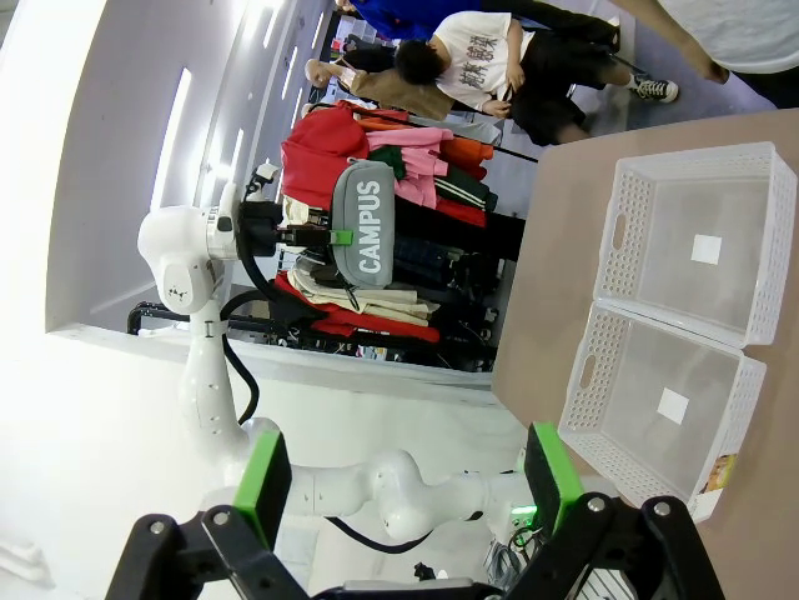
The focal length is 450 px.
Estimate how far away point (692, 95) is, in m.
1.445
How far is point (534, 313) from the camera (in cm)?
92.6
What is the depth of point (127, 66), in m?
1.851
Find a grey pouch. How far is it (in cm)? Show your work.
Pixel: (362, 211)
Endpoints: (362, 160), (362, 288)
Size in the image = 288 - 160 = 128 px
Real size: about 20.6 cm
Distance from the camera = focal length * real size / size in the image = 450 * 20.6 / 128 = 72.4 cm
